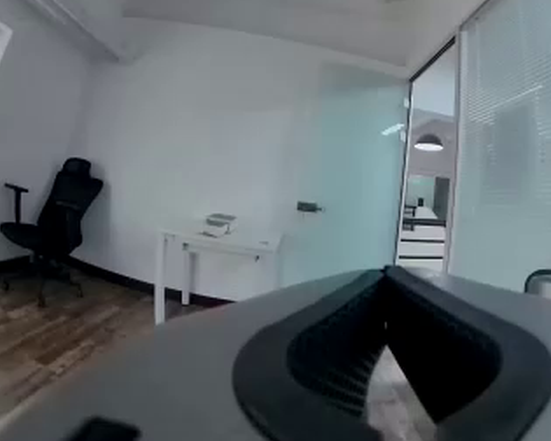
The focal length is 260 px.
(1) Quick check: how far is the spot at pixel (404, 32) from the spot at pixel (417, 7), in feet? Just the number.
Solution: 1.0
(2) Quick check: how far is the spot at pixel (410, 30) from the spot at pixel (495, 65), in feet? Just the number.
Solution: 5.4
(3) Quick check: how far is the spot at pixel (548, 11) from the spot at pixel (357, 95), in feet? Just the number.
Solution: 5.6
